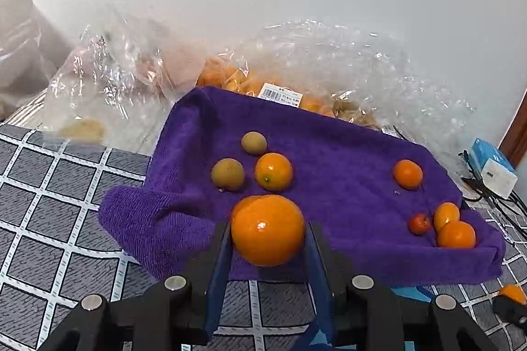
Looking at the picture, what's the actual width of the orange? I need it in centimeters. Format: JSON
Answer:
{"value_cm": 3.0}
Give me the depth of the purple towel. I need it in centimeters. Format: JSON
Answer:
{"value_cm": 25.6}
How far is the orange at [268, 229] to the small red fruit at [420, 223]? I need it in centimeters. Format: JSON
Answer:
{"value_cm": 21.1}
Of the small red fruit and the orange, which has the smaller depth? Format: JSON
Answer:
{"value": "orange"}
